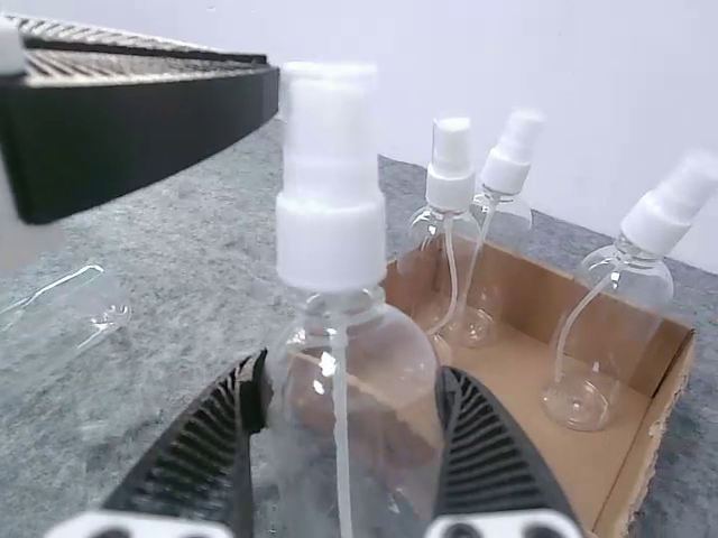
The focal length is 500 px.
Where along the depth axis is the point at column 177, row 256, counting from the camera? Answer in millimetres. 385 millimetres
Tell me how far into the scene the point at column 461, row 495 sits, measured from the camera. Answer in millimetres. 87 millimetres
Can you tell how far the point at column 662, row 286 is from the camera? Answer in millimetres. 226 millimetres
Find the distance between the point at column 461, row 495 and the point at column 177, row 256. Answer in millimetres. 342 millimetres
For this image, determine the depth of the point at column 463, row 74. Answer in millimetres. 492 millimetres
